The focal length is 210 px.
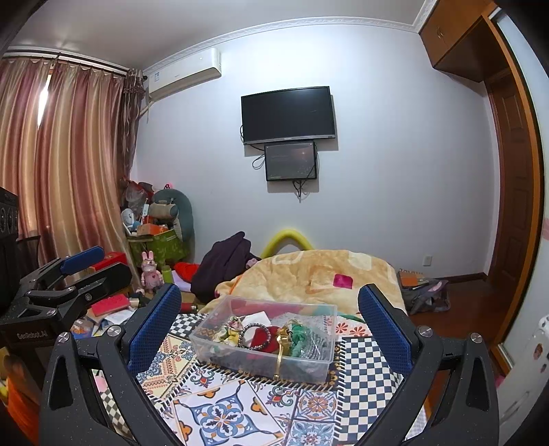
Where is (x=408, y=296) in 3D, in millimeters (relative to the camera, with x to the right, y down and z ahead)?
(1022, 505, 1247)

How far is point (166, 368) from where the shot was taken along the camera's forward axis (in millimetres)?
329

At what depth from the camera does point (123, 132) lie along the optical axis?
66.38 inches

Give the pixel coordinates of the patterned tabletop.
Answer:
(219,408)

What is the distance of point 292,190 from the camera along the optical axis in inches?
66.20

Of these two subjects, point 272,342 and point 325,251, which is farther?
point 325,251

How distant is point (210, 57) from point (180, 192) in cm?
133.3

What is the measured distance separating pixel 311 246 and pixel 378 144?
101.2 cm

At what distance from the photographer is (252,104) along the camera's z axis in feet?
4.998

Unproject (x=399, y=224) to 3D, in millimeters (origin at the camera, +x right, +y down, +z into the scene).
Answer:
(1081, -24, 1510)

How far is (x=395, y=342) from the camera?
0.229 feet

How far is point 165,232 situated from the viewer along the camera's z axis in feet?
5.514

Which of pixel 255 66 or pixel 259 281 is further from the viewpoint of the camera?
pixel 255 66

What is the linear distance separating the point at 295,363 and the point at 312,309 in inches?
6.13

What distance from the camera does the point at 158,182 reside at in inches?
78.10

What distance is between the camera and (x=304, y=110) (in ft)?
4.724

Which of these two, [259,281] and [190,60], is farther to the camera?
[190,60]

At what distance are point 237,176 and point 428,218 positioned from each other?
1.696 meters
